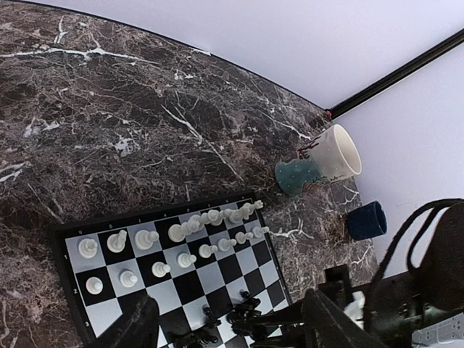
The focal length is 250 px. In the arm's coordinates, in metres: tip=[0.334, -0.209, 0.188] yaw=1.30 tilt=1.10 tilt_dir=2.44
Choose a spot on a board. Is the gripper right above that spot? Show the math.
Board: pixel (213, 282)
Going straight down, the gripper lands at: (122, 300)
Gap right in the picture ≈ 0.105 m
Gap up in the picture ≈ 0.029 m
Picture right, in the arm's axes = (cos(yaw), sin(yaw)) = (cos(1.30), sin(1.30)) = (0.267, 0.964)
Picture up, in the arm's axes = (-sin(yaw), cos(yaw)) = (-0.964, 0.267)
Move = gap right × picture right + gap up × picture up = 0.105 × (0.267, 0.964) + 0.029 × (-0.964, 0.267) = (0.000, 0.109) m
New position = tip + move = (0.334, -0.209) + (0.000, 0.109) = (0.334, -0.100) m
Length of the move = √(0.000² + 0.109²) = 0.109 m
Lined up (within 0.02 m)? 0.109 ≥ 0.02, so no
